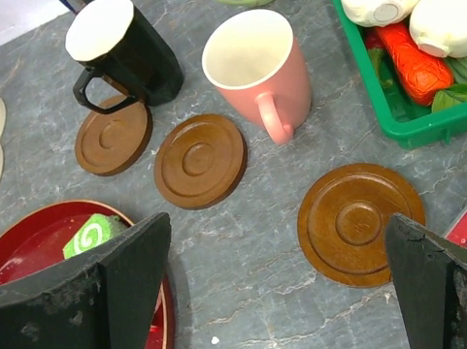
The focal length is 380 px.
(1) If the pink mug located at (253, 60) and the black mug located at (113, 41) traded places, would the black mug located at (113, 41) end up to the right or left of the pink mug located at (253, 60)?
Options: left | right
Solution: right
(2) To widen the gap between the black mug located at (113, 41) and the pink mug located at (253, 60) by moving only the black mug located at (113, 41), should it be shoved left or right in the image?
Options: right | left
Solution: left
